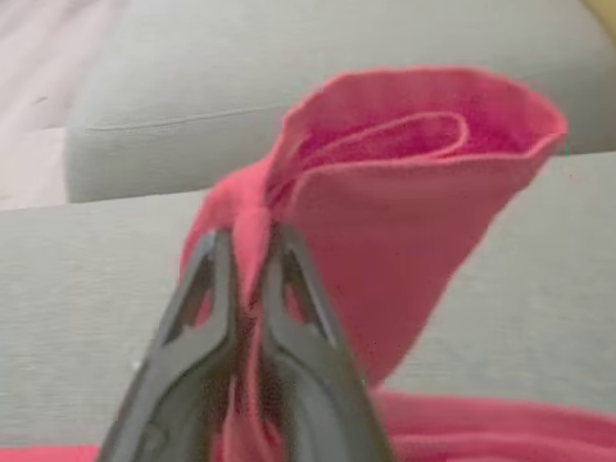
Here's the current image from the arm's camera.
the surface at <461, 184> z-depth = 12.9 centimetres
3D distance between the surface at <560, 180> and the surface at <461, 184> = 28.3 centimetres
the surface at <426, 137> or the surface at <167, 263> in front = The surface at <426, 137>
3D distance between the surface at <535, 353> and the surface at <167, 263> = 19.8 centimetres
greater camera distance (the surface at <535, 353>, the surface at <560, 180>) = The surface at <560, 180>
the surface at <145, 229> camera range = 40.1 centimetres
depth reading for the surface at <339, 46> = 60.7 centimetres
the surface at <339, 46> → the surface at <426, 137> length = 49.9 centimetres
